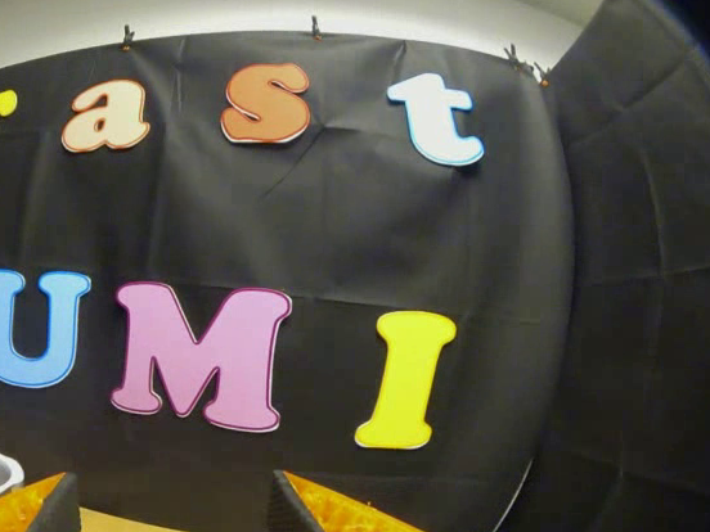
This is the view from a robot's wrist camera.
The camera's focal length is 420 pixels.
1. camera to the surface at (229, 93) distance pls
Measure in mm. A rough figure will do.
The depth is 828 millimetres.
2. Okay, the surface at (457, 59) versus the surface at (178, 221): which one's closer to the camera?
The surface at (178, 221), it seems.
3. By how much does the camera's distance to the surface at (203, 107) exceed its distance to the surface at (261, 492), in mm? A rough figure will do.
Just about 136 millimetres.
